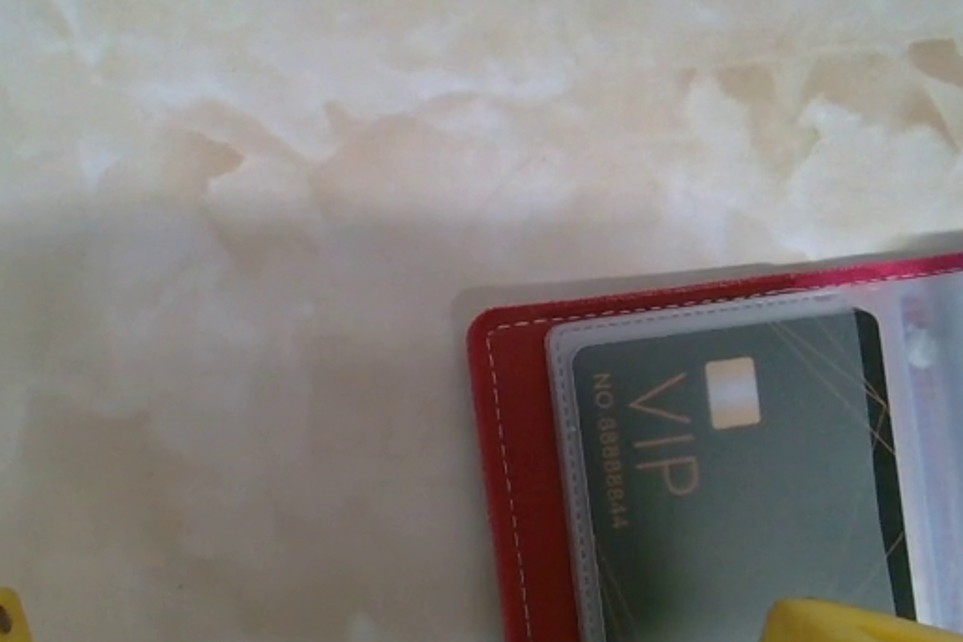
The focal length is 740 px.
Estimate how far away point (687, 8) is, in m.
0.130
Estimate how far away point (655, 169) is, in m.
0.129
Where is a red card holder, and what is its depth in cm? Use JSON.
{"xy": [505, 337], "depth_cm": 12.4}
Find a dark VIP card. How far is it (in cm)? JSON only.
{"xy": [739, 448], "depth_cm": 12.1}
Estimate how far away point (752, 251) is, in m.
0.130
